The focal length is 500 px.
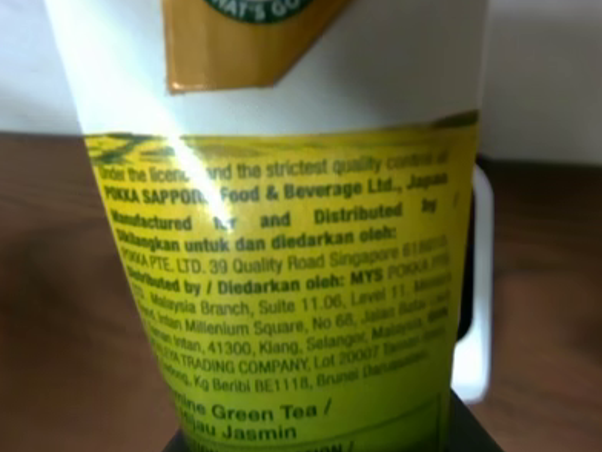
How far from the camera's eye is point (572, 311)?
27.7 cm

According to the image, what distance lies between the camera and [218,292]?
0.052 metres

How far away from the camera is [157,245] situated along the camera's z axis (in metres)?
0.053

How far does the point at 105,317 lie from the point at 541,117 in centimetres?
29.8

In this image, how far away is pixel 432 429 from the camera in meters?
0.060

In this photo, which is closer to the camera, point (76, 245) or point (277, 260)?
point (277, 260)

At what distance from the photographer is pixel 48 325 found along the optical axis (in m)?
0.349

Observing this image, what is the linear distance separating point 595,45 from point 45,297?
36.4cm

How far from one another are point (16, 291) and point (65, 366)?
0.074 metres

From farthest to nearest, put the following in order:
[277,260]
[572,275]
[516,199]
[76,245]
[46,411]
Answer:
[76,245] → [46,411] → [516,199] → [572,275] → [277,260]

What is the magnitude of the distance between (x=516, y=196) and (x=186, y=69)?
29.7 cm

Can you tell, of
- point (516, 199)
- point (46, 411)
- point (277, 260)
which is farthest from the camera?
point (46, 411)

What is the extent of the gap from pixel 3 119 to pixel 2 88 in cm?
5.6

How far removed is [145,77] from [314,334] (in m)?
0.031

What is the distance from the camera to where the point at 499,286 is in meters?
0.291

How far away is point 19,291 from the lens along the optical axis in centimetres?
36.4

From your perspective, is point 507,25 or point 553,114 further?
point 553,114

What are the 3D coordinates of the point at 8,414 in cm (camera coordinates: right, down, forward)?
(-19.3, 12.4, 33.4)

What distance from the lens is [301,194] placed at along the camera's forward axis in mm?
49

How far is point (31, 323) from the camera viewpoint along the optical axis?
35.2 cm

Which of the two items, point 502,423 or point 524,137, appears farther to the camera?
point 524,137

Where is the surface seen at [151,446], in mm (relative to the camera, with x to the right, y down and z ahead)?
(-90, 133, 304)

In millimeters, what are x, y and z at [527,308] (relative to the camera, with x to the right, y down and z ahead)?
(131, 48, 283)
